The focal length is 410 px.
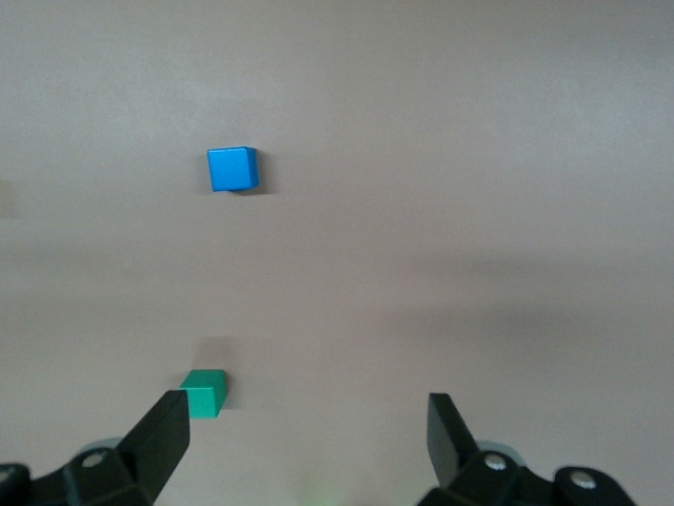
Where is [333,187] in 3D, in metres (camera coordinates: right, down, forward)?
(-0.008, -0.089, 0.540)

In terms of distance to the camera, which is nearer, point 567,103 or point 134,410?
point 567,103

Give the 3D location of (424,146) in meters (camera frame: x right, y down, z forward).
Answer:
(0.111, -0.141, 0.528)

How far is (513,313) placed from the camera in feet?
1.910

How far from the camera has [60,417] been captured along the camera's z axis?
0.619 m

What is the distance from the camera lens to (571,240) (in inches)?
21.94

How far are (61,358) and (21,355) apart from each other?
58 mm

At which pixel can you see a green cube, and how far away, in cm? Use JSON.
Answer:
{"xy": [205, 392], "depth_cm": 55.6}

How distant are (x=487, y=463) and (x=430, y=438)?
1.66 inches

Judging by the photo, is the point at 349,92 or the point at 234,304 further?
the point at 234,304

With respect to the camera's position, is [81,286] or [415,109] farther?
[81,286]

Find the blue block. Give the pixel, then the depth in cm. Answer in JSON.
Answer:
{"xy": [232, 169], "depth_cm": 48.7}

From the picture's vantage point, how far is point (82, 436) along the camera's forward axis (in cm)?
62.8

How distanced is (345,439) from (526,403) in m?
0.281

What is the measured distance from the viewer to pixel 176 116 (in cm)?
51.8

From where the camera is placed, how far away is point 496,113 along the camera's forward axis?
518mm

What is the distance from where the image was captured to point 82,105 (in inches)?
20.26

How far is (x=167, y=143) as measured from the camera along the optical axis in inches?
20.72

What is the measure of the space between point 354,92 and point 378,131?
0.057 meters
